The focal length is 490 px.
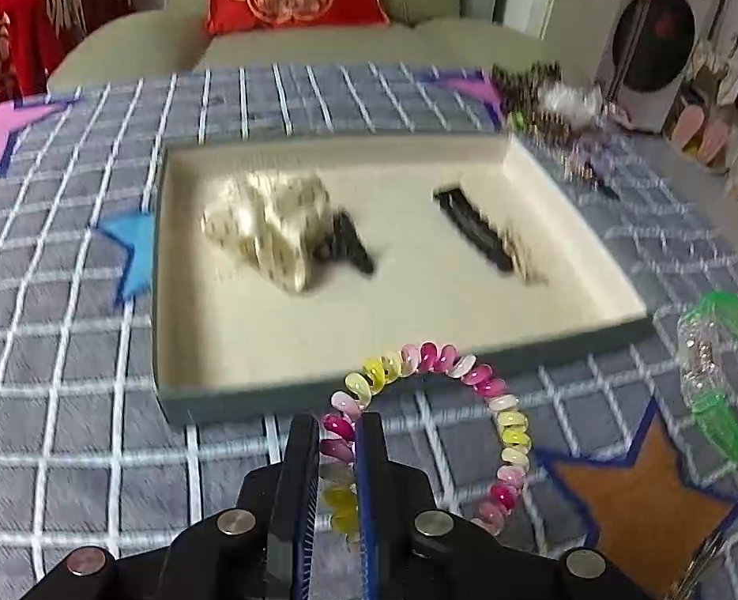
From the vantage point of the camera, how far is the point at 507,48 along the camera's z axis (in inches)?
34.35

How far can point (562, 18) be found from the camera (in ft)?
3.672

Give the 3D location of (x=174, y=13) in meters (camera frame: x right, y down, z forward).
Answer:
(-0.414, -0.627, 0.868)

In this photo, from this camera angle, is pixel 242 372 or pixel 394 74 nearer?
pixel 242 372

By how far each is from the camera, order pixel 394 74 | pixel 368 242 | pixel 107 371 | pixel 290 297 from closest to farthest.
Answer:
1. pixel 107 371
2. pixel 290 297
3. pixel 368 242
4. pixel 394 74

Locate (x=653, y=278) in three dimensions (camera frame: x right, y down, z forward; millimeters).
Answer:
(232, -17, 349)

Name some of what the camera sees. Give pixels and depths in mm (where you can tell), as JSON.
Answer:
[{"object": "bangle", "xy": [728, 379]}, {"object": "cream dotted bow", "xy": [274, 225], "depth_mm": 278}, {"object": "black hair clip", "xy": [472, 229], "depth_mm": 337}, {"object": "grey-green tray", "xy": [254, 391], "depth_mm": 207}]

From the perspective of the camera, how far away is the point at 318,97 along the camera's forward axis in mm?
471

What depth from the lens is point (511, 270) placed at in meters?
0.325

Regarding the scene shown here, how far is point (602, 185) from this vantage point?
437mm

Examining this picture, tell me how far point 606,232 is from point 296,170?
0.261m

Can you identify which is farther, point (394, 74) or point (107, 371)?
point (394, 74)

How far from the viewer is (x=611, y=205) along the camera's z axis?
1.344 feet

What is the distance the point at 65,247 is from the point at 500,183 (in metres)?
0.349

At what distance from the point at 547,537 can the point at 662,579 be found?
0.252 ft

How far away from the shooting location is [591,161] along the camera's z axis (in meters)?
0.466

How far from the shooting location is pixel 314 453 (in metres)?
0.097

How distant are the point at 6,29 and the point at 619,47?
1798mm
